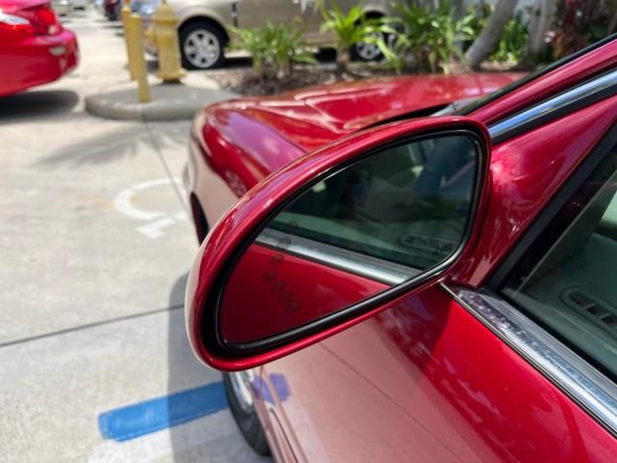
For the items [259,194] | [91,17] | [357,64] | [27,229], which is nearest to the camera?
[259,194]

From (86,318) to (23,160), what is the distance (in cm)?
283

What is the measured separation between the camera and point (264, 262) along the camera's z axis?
3.79 feet

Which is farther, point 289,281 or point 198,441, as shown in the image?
point 198,441

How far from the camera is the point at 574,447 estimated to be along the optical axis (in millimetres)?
789

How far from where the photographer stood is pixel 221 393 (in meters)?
2.43

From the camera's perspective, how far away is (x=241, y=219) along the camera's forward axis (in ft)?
3.23

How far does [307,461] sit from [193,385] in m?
1.23

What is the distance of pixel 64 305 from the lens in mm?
2928

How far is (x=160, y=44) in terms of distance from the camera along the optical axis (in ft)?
22.9

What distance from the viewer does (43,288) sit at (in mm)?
3064

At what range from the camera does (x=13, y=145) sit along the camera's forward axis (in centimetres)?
533

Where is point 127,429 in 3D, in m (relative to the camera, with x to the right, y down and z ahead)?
(-0.78, 0.85, 2.20)

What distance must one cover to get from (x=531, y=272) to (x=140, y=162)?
4545 millimetres

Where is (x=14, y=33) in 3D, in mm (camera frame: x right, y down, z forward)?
(-3220, -2170, 5621)

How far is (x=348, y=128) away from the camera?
198 centimetres

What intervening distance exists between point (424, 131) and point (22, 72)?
20.2ft

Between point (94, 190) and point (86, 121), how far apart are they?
7.53 feet

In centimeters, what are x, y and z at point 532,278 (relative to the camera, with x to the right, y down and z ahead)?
(45, 9, 102)

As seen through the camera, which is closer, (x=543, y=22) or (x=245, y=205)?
(x=245, y=205)

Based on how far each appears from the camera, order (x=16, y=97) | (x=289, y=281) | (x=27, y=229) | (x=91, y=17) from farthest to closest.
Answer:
(x=91, y=17)
(x=16, y=97)
(x=27, y=229)
(x=289, y=281)

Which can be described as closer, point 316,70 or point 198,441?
point 198,441

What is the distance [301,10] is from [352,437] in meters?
8.95
